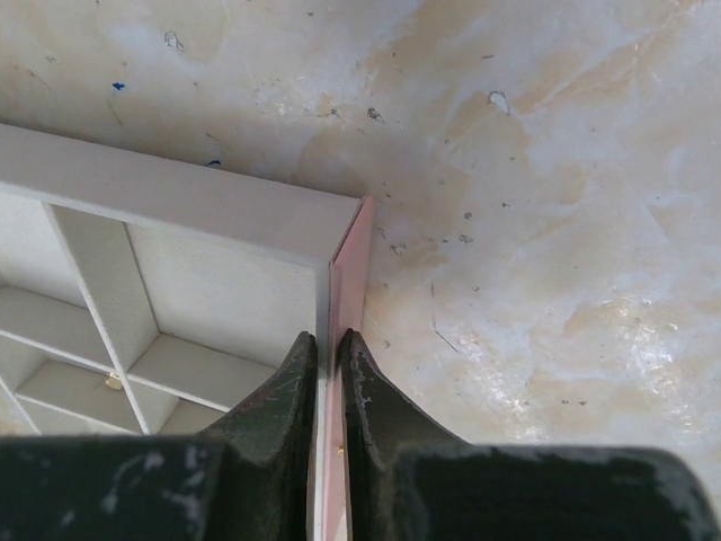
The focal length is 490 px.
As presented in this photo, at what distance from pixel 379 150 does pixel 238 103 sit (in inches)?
1.59

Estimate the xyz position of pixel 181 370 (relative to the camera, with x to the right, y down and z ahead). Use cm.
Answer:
(-7.1, 4.0, 19.1)

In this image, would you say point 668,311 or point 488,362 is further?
point 488,362

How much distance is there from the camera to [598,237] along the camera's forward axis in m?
0.127

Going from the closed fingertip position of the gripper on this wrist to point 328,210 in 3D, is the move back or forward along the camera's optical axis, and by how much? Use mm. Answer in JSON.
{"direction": "back", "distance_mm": 20}

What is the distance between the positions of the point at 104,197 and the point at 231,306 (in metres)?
0.064

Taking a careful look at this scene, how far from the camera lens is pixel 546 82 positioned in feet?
0.352

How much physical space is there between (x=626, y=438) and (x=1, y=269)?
0.257 m

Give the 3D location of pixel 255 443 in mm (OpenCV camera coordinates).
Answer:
(-15, 25, 69)

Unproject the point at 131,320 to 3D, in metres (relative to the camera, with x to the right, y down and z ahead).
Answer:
(-0.087, 0.019, 0.182)

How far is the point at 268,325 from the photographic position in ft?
0.586

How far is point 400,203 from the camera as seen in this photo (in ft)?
0.450

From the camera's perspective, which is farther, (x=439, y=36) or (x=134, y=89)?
(x=134, y=89)

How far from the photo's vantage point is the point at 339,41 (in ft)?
0.373

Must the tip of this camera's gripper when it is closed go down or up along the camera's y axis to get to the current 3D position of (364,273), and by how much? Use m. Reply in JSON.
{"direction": "up", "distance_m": 0.021}

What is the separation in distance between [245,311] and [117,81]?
0.085 meters

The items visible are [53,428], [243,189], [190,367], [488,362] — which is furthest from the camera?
[53,428]

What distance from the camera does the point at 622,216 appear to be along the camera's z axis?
0.121 m

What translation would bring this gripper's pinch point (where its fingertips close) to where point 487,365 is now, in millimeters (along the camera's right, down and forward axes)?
(52, 11, 20)

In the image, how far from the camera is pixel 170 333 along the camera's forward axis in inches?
7.87

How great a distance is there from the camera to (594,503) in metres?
0.031

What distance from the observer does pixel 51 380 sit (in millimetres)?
236

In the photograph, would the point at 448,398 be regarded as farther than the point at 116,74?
Yes

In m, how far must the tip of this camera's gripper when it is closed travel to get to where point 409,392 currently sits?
0.055

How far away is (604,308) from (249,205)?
0.339 feet

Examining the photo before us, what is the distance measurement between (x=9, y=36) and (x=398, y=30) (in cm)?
11.5

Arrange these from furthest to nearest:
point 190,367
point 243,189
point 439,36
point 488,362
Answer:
point 190,367 > point 488,362 > point 243,189 > point 439,36
